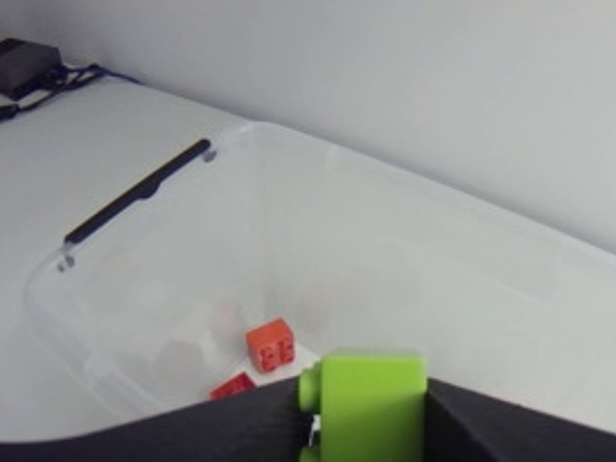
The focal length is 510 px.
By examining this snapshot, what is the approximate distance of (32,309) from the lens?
0.705ft

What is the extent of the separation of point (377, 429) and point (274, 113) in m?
0.62

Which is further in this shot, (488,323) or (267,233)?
(267,233)

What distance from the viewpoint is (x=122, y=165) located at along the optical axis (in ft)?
2.02

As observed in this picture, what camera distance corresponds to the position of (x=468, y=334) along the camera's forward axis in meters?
0.30

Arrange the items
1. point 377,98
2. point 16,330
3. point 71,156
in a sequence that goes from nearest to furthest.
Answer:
1. point 16,330
2. point 377,98
3. point 71,156

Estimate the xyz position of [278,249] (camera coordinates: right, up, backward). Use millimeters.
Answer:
(-21, -13, -360)

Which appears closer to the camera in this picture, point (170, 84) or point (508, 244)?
point (508, 244)

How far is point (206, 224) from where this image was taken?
31.8 cm

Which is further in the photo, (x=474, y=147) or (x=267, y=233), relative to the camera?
(x=474, y=147)

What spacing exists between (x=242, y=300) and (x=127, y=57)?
0.60 metres

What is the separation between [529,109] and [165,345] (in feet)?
1.29

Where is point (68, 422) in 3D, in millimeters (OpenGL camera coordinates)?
(-192, -147, -354)

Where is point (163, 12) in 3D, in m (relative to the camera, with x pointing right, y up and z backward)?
(-0.218, 0.320, -0.686)

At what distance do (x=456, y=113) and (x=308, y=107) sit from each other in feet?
0.65

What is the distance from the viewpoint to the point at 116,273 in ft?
0.88

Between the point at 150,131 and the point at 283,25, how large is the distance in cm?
23.2

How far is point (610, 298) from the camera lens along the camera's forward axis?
0.753ft

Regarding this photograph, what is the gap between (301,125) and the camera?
25.83 inches

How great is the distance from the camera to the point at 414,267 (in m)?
0.30

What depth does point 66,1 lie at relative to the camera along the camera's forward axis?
0.81 meters

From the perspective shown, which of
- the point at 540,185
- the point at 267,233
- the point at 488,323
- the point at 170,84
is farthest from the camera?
the point at 170,84

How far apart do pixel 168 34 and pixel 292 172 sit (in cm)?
50.6
